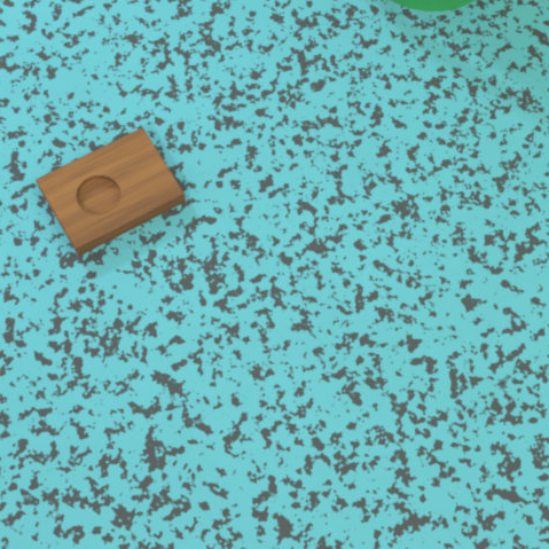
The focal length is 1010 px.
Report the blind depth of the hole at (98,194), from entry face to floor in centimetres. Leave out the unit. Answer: 0.4
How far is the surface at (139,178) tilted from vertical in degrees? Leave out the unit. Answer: 90
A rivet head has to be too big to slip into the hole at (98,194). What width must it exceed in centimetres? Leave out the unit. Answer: 2.4
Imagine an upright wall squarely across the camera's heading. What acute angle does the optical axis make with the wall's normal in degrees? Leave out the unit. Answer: 68
